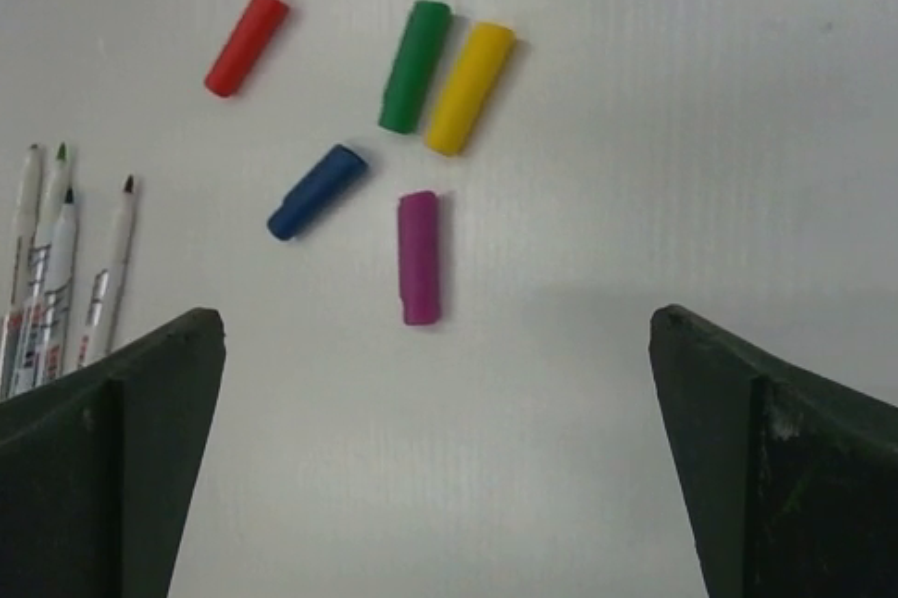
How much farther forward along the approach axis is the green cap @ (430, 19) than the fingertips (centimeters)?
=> In the gripper's forward direction, the gap from the tips to the green cap @ (430, 19) measures 11.2 cm.
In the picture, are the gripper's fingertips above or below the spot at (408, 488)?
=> In the picture, the gripper's fingertips are above the spot at (408, 488).
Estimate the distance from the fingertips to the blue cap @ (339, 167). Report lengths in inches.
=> Distance from the claw tips to the blue cap @ (339, 167) is estimated at 4.0 in.
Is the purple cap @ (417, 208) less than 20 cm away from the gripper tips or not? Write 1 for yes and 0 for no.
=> 1
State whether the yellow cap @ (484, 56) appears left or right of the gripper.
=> Aligning the TCP with the yellow cap @ (484, 56) requires a shift to the right.
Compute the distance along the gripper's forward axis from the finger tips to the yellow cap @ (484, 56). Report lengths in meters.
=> Moving straight along its axis, the tool tip reaches the level of the yellow cap @ (484, 56) after 0.097 m.
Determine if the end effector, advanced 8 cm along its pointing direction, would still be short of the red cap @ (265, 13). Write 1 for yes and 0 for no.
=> 1
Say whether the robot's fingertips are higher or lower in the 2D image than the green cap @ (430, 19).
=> In the 2D image, the robot's fingertips appear lower than the green cap @ (430, 19).
